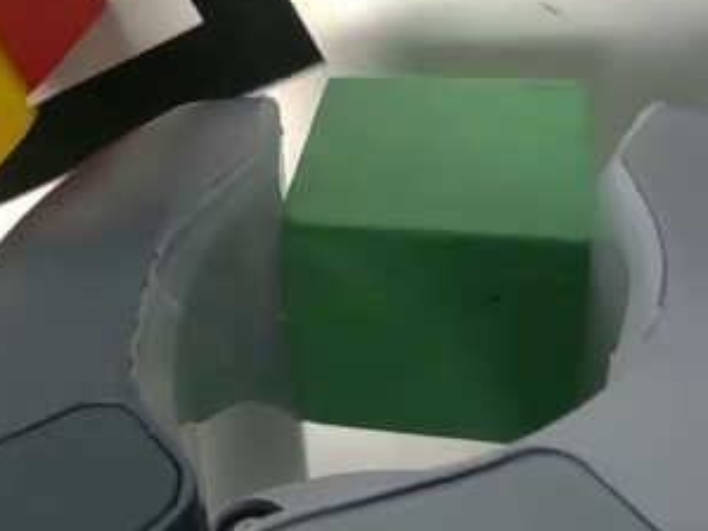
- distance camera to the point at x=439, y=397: 12.4 cm.
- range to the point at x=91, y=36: 18.5 cm.
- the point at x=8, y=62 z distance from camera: 14.5 cm.
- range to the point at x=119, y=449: 7.2 cm.
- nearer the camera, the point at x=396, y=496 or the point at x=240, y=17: The point at x=396, y=496.
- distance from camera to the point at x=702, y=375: 7.0 cm.
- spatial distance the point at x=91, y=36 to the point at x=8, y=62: 4.2 cm.
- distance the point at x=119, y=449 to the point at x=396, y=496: 2.3 cm.
